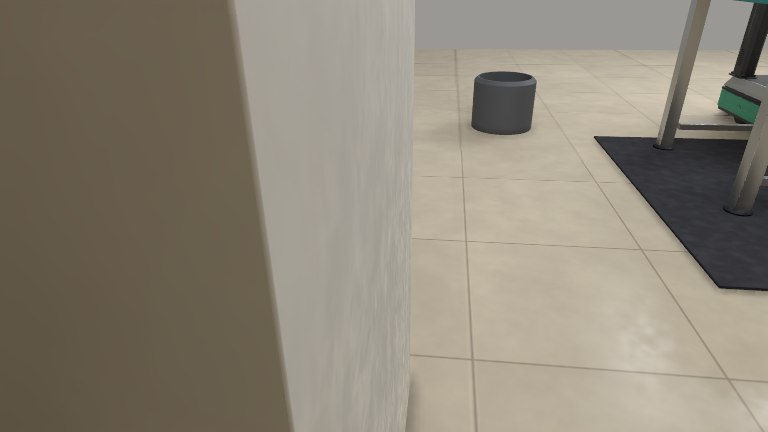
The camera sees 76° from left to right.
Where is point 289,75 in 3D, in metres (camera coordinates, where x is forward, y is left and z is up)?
(0.172, 0.033, 0.049)

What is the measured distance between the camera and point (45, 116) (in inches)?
5.74

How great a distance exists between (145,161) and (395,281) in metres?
0.512

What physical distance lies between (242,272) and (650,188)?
229.6 cm

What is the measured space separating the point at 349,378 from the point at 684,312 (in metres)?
1.386

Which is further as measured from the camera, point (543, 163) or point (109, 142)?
point (543, 163)

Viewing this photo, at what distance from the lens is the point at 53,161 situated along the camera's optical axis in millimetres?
153

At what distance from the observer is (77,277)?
17.3cm

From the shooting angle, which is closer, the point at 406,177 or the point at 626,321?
the point at 406,177

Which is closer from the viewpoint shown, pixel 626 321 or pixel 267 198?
pixel 267 198

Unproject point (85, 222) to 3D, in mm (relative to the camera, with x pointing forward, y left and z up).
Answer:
(162, 99, -2)

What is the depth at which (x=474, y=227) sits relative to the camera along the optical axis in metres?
1.851

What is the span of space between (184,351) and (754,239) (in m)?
2.059

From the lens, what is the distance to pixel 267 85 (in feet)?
0.496

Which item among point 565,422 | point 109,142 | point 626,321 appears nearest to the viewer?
point 109,142

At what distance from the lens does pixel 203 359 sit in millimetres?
184

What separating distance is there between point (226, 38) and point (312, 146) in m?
0.080

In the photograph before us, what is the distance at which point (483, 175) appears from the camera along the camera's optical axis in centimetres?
230.8

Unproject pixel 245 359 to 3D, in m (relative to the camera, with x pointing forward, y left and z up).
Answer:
(0.181, 0.051, -0.053)

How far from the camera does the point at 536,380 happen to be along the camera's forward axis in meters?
1.166

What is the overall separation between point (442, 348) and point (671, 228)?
109.0cm

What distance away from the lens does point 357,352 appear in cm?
35.1

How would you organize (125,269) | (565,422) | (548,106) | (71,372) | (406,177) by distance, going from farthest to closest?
(548,106) > (565,422) > (406,177) > (71,372) > (125,269)
